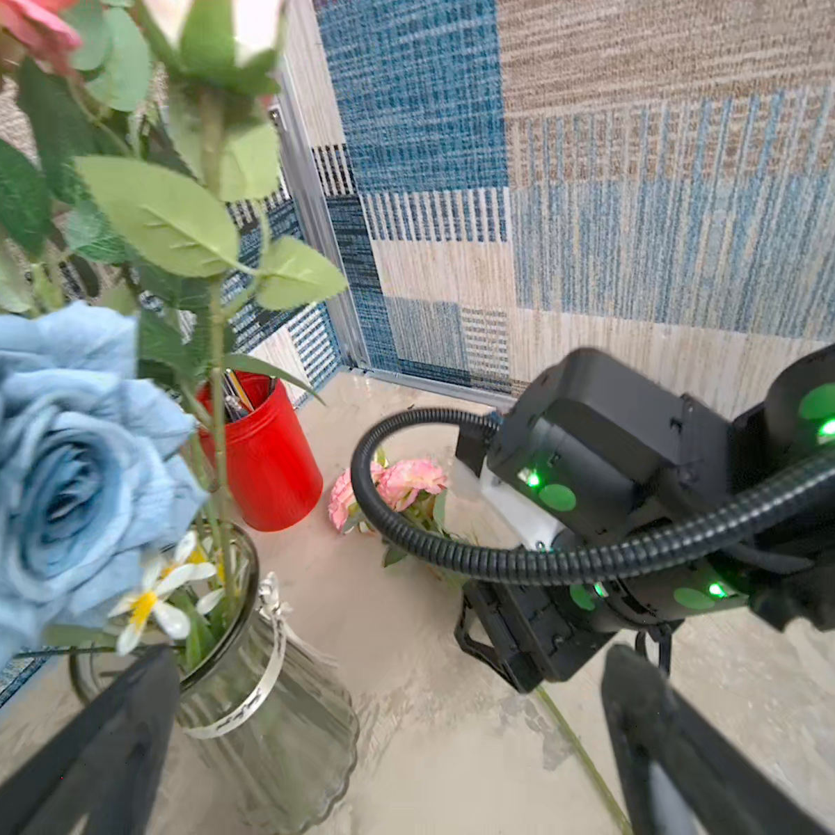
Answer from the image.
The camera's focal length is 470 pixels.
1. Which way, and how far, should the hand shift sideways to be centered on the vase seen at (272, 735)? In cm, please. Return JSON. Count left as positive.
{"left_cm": 6.9}
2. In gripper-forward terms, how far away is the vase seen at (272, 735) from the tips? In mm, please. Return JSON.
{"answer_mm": 98}
